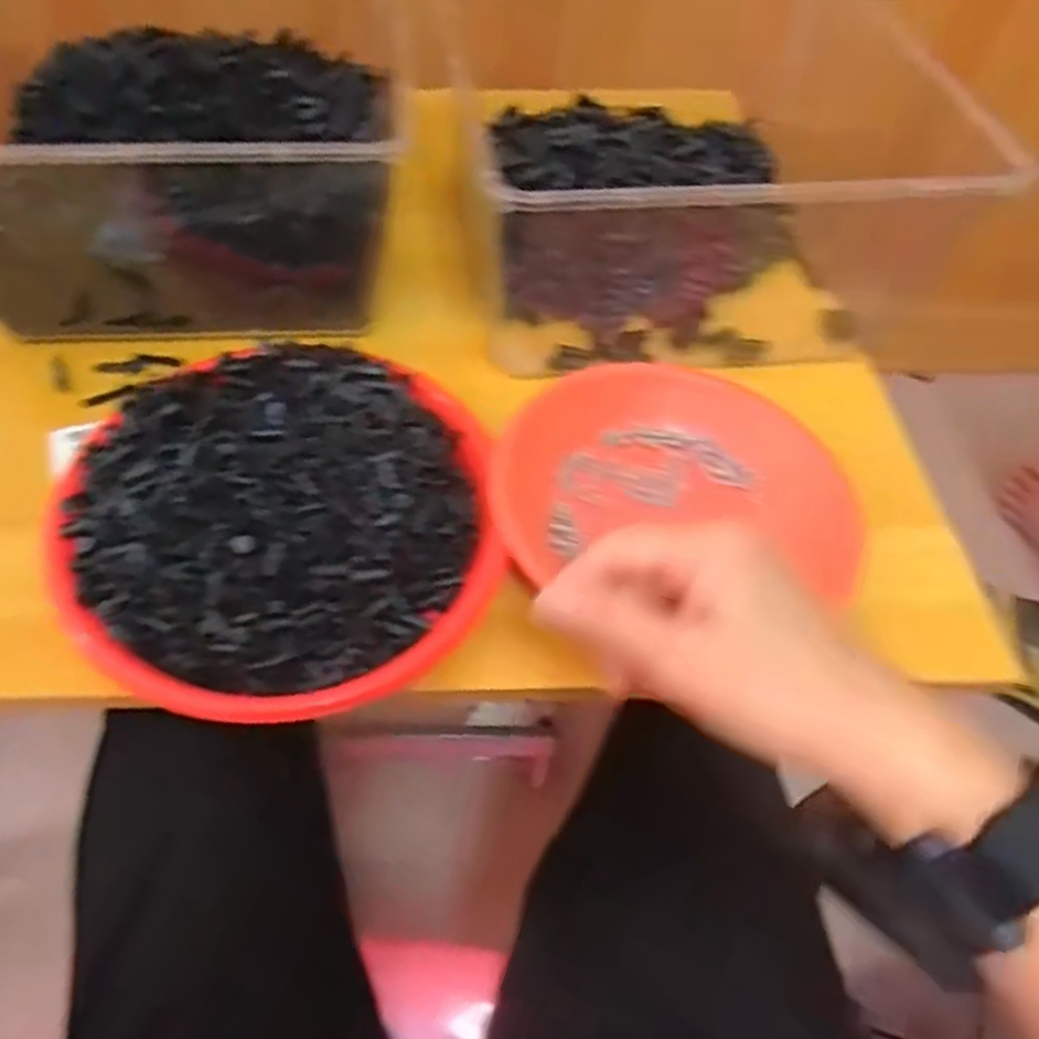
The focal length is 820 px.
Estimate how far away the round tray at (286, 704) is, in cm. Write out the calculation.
Endpoints: (40, 543), (503, 543)
Physical span ≈ 24.7 cm
Span in the image = 503 - 40 = 463 px
Depth = focal length * physical span / span in the image = 820 * 24.7 / 463 = 43.7 cm
